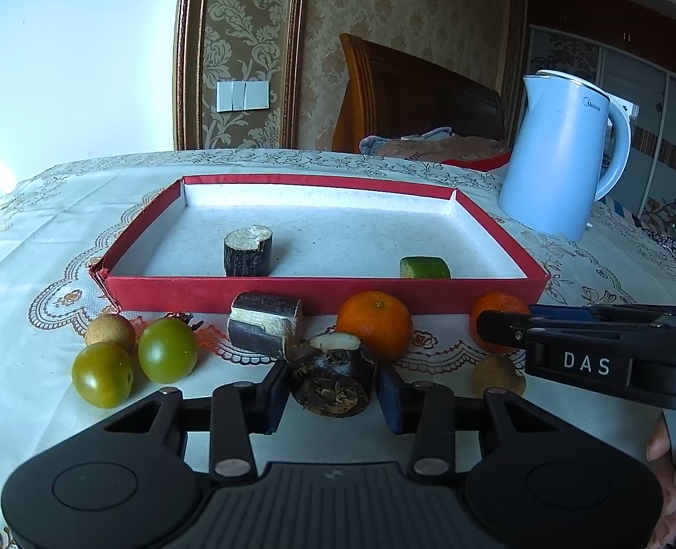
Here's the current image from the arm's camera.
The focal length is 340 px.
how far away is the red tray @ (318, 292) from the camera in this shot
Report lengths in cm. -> 19.5 centimetres.
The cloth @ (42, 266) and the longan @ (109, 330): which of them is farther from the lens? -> The cloth.
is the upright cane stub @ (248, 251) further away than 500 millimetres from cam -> No.
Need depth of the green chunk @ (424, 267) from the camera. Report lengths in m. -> 0.219 metres.
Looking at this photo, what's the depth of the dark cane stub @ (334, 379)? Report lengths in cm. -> 13.0 centimetres.
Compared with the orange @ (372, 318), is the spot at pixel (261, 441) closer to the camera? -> Yes.
